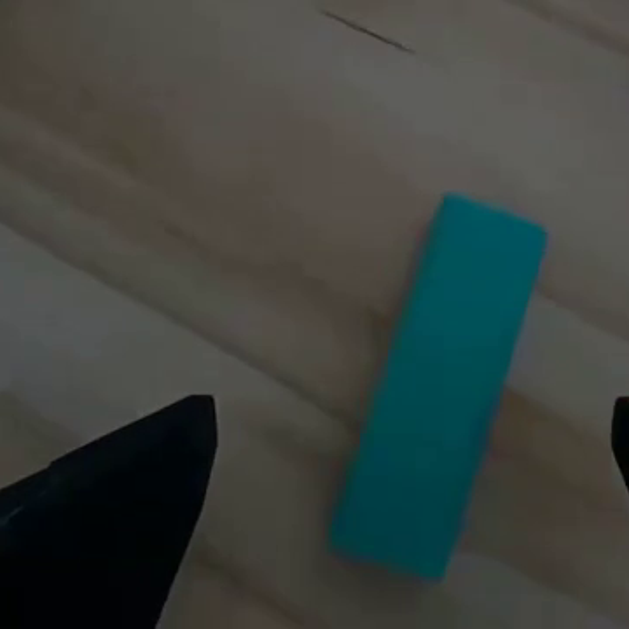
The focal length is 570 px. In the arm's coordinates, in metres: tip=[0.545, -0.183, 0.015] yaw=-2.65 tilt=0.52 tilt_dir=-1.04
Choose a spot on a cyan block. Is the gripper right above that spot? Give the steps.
Cyan block: pixel (441, 381)
Going straight down, the gripper lands at: (417, 413)
Error right in the picture: about 0.005 m
Error up in the picture: about 0.007 m
Picture right, in the arm's axes = (cos(yaw), sin(yaw)) = (cos(-2.65), sin(-2.65)) = (-0.882, -0.472)
Picture up, in the arm's axes = (-sin(yaw), cos(yaw)) = (0.472, -0.882)
Move = error right * picture right + error up * picture up = 0.005 * (-0.882, -0.472) + 0.007 * (0.472, -0.882) = (-0.001, -0.009) m
Goal = tip + move = (0.545, -0.183) + (-0.001, -0.009) = (0.544, -0.192) m
Length of the move = sqrt((-0.001)^2 + (-0.009)^2) = 0.009 m
Lined up (within 0.02 m)? 0.009 < 0.02, so yes
